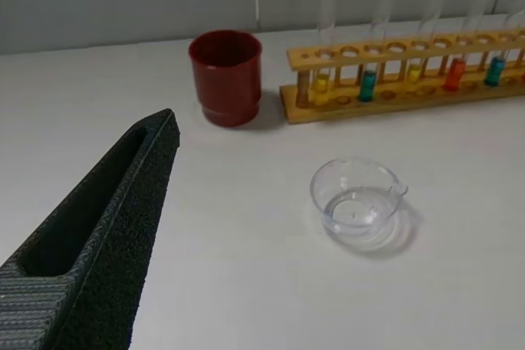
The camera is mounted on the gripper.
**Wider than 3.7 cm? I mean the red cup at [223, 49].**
yes

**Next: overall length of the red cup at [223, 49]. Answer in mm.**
Looks like 114 mm.

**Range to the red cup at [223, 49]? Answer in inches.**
Its depth is about 23.3 in.

